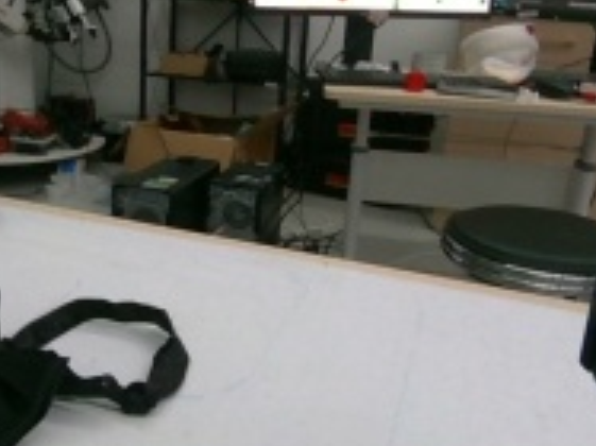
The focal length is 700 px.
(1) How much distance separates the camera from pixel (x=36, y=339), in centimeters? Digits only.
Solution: 34.2
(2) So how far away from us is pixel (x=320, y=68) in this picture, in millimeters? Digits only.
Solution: 1811
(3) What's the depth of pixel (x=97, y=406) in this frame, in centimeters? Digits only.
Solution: 30.2
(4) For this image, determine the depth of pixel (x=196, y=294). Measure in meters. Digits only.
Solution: 0.427
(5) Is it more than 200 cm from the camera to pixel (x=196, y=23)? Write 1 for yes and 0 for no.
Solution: 1
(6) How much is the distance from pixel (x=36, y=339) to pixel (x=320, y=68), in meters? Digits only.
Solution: 1.550
